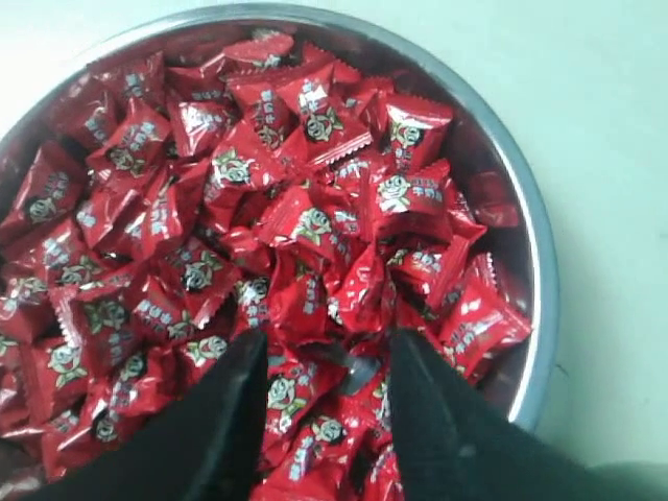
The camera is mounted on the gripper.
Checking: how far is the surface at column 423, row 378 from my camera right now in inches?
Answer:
approx. 3.6 inches
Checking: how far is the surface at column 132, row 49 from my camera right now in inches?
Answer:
approx. 8.7 inches
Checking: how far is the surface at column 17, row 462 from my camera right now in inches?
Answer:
approx. 7.3 inches
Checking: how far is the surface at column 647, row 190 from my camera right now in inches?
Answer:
approx. 8.9 inches
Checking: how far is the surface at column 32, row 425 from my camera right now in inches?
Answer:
approx. 7.4 inches
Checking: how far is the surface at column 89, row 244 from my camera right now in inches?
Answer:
approx. 8.3 inches
